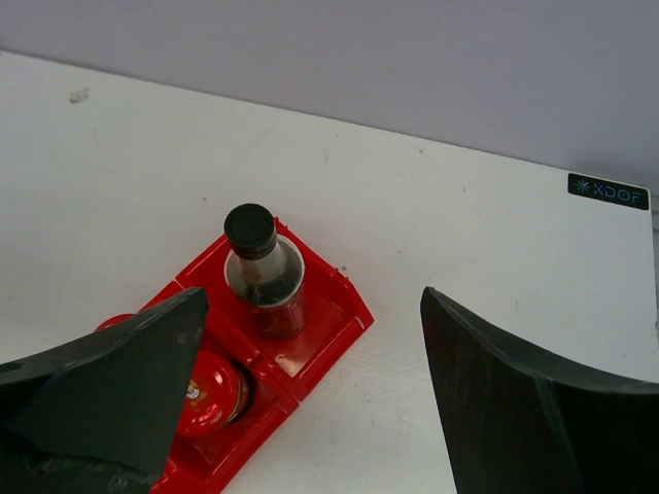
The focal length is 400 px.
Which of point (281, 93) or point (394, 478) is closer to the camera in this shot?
point (394, 478)

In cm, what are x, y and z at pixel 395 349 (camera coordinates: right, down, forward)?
(7.8, 11.4, 47.6)

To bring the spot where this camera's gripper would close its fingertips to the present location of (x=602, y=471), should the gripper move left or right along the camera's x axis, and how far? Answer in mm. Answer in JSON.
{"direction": "right", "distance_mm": 45}

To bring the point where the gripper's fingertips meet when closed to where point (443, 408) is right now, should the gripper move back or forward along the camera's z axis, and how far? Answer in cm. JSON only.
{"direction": "back", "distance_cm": 2.7}

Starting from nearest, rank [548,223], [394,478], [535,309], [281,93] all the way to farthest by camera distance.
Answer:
[394,478], [535,309], [548,223], [281,93]

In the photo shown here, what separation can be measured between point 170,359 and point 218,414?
228 millimetres

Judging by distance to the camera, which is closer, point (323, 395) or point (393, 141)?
point (323, 395)

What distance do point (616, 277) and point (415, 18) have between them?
1.326ft

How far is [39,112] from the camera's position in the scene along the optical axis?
23.14 inches

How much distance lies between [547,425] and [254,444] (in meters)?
0.395

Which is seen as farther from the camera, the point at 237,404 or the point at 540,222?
the point at 540,222

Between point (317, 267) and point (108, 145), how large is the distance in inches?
14.58

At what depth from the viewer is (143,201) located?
538mm

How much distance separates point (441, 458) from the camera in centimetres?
43.4

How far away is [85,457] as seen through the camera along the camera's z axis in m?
0.077

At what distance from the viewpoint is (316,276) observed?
464 millimetres

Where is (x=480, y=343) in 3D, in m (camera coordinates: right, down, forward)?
(0.035, 0.021, 0.094)

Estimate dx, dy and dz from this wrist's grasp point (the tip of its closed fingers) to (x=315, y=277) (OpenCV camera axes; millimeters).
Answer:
(-10, 11, 318)

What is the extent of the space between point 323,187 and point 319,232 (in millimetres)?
66

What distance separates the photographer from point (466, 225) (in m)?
0.534

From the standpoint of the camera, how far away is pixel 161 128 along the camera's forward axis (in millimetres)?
581

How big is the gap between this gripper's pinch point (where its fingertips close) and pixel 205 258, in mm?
308

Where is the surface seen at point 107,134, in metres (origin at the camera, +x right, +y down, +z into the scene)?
(-0.320, -0.171, 0.576)

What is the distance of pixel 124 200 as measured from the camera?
539mm

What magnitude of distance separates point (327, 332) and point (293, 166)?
0.776 feet

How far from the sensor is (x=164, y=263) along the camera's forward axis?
50.8 cm

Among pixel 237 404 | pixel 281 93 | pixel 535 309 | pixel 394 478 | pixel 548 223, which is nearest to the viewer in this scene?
pixel 237 404
